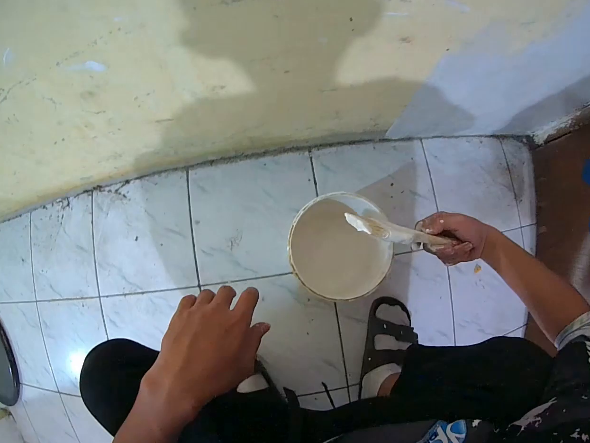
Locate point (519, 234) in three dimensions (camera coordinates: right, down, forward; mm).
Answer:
(670, 36, 685)

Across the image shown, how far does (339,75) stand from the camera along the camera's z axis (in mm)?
394

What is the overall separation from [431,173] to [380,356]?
0.470 m

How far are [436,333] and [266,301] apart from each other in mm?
439

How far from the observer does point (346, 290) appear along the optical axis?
1.993 feet

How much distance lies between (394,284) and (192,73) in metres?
0.591

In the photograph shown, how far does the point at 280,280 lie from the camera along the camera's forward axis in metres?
0.649

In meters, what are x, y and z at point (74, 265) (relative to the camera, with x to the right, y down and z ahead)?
(-0.634, 0.119, 0.651)

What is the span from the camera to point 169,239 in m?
0.653

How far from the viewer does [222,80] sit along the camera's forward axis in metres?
0.372

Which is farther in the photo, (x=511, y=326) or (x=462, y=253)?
(x=511, y=326)

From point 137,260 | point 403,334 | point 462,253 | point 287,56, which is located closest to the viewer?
point 287,56

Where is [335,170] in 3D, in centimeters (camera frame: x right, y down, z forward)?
(9.6, -12.3, 68.5)

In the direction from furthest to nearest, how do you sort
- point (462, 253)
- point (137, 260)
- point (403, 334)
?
point (137, 260) → point (403, 334) → point (462, 253)

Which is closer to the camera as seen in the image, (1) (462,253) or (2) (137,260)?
(1) (462,253)

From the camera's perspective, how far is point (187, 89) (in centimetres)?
37.3

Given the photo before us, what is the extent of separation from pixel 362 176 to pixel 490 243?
36.7 centimetres

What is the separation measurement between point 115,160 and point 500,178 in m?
1.016

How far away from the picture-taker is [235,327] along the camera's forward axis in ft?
0.855

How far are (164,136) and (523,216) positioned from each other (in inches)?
38.34

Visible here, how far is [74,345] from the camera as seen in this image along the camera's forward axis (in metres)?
0.597

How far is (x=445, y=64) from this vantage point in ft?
1.223
